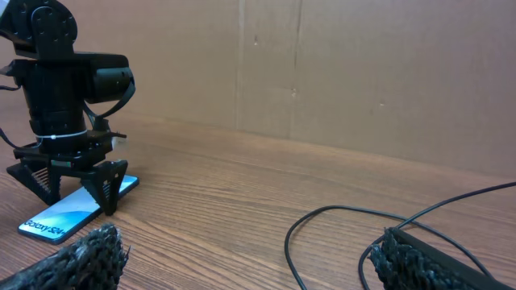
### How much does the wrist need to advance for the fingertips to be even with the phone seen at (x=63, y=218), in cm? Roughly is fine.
21 centimetres.

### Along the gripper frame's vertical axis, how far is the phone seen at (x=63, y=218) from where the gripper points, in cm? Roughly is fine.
Down by 18 centimetres.

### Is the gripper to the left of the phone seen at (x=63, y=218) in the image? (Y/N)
N

